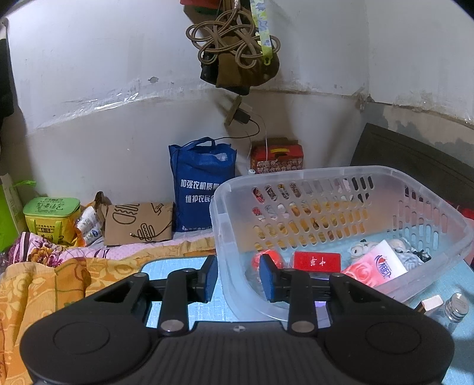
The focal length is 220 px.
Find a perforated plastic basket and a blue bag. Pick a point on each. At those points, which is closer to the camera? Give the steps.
Perforated plastic basket: pixel (320, 209), depth: about 27.1 cm
Blue bag: pixel (198, 170), depth: about 78.5 cm
Compare the depths: 27.1 < 78.5
Closer to the camera: perforated plastic basket
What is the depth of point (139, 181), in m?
0.845
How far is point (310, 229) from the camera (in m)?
0.277
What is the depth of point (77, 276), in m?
0.516
